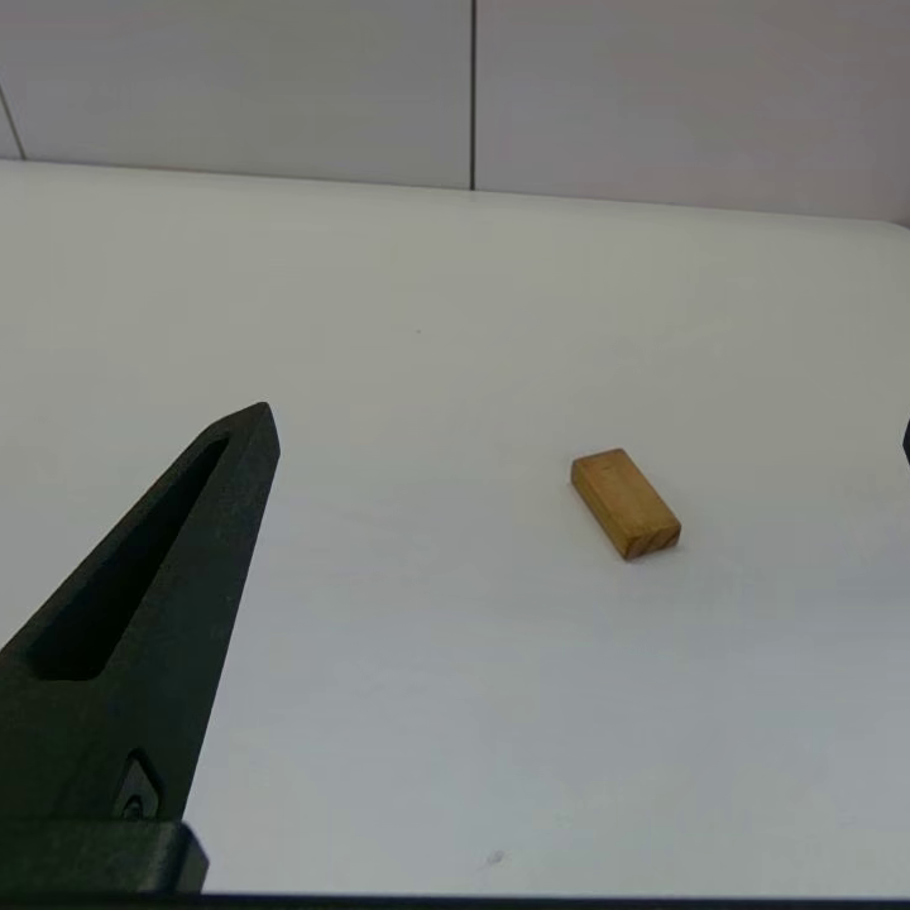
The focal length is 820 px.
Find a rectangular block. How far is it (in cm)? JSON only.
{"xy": [627, 504], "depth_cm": 36.9}
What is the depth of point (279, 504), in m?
0.381
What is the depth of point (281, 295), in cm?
53.6
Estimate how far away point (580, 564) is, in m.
0.360
